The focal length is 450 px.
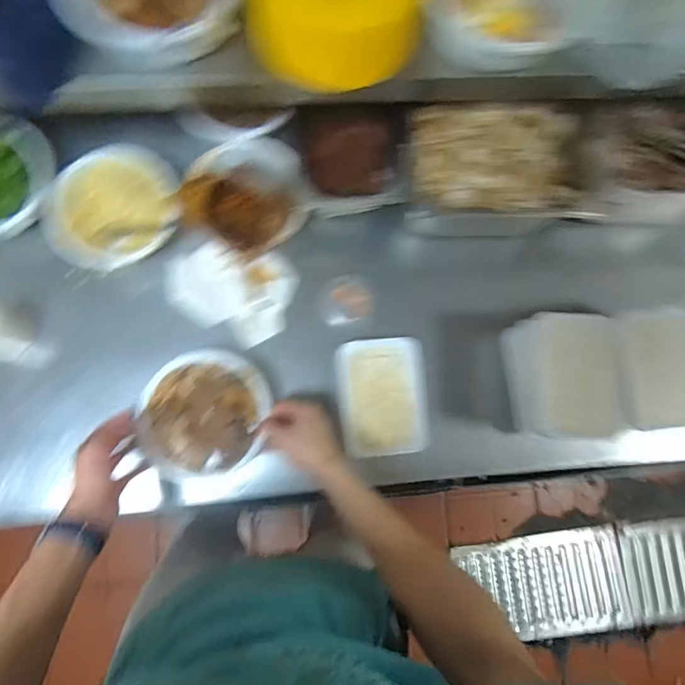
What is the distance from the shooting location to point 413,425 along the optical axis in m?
0.656

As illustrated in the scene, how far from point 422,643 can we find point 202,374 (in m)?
0.408

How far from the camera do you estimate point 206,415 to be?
60.5cm

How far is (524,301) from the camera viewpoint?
821 millimetres

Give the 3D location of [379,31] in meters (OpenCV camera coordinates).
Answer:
(0.040, -0.335, 0.485)

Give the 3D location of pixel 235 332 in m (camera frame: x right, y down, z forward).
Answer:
(-0.161, -0.016, 0.682)

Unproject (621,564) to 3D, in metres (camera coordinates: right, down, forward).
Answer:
(0.905, 0.720, 1.462)

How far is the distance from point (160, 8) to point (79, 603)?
1.391 metres

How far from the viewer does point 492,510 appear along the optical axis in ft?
4.639

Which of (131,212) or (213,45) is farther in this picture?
(131,212)

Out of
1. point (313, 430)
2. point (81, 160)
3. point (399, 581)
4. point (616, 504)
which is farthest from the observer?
point (616, 504)

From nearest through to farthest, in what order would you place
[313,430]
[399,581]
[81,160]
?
[399,581] → [313,430] → [81,160]

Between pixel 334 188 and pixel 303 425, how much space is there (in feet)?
1.240

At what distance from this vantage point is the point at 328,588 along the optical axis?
45.7cm

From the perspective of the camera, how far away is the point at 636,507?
142.0 cm

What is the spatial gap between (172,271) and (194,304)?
2.26 inches

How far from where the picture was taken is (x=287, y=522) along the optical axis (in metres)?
1.389

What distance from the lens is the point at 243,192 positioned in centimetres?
65.7

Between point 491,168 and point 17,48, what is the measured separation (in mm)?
573

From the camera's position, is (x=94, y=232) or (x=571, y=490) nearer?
(x=94, y=232)

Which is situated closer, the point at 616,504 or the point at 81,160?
the point at 81,160

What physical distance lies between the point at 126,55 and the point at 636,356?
0.711 meters

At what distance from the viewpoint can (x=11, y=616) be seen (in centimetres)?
38.6
